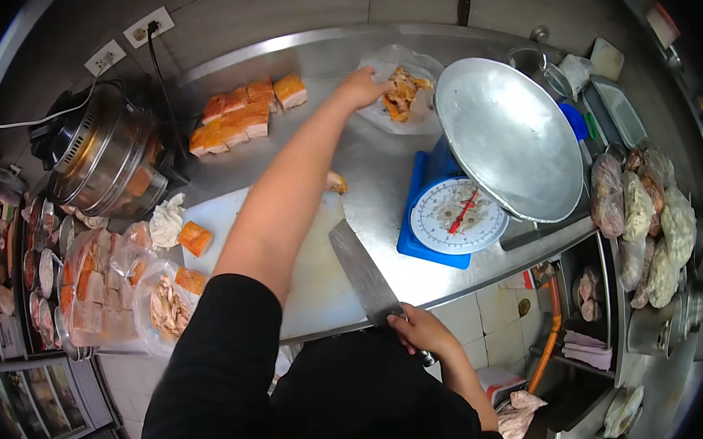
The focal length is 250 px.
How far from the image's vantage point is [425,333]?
362 millimetres

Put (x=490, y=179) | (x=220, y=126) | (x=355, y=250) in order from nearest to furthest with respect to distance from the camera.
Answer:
(x=490, y=179)
(x=355, y=250)
(x=220, y=126)

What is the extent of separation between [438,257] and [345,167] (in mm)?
308

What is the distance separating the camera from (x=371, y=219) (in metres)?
0.57

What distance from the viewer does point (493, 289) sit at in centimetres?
145.3

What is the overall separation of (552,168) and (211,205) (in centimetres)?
72.9

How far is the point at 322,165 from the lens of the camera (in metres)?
0.31

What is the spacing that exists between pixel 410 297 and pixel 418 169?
30.0 cm

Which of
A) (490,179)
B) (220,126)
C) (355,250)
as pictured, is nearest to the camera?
(490,179)

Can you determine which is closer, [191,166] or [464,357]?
[464,357]

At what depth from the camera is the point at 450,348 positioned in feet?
1.13

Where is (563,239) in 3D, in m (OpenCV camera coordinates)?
(0.672, 0.054, 0.594)

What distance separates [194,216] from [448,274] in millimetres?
631

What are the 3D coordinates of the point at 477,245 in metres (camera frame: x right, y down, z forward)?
(0.274, 0.054, 0.502)

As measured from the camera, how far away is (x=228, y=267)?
22.1 cm

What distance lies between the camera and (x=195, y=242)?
46.9 centimetres

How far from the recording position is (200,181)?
1.988 feet

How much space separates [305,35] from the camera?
0.54m

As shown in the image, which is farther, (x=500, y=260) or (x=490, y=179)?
(x=500, y=260)

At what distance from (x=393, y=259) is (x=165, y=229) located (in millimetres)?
545

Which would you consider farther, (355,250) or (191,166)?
(191,166)

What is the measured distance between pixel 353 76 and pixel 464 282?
1.631ft

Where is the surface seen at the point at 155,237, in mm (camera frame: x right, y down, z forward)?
(-490, 39, 493)
